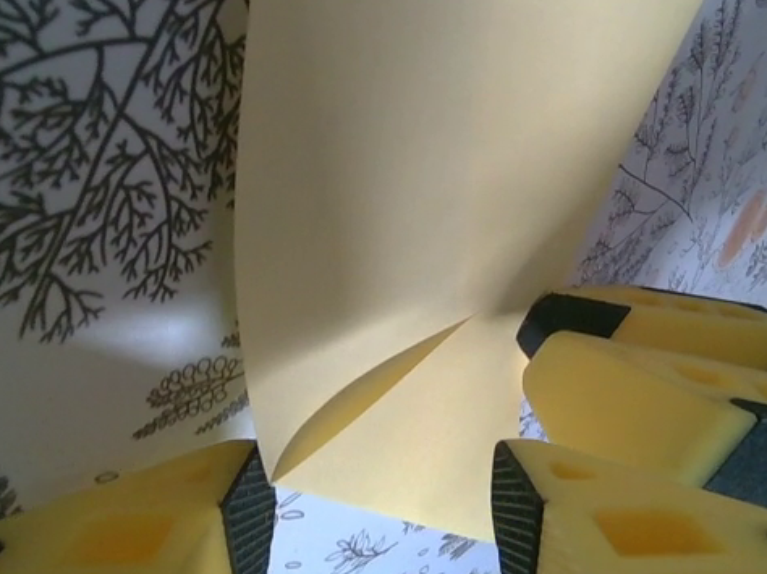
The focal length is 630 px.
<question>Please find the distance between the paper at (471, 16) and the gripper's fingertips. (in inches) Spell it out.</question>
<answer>Three inches</answer>
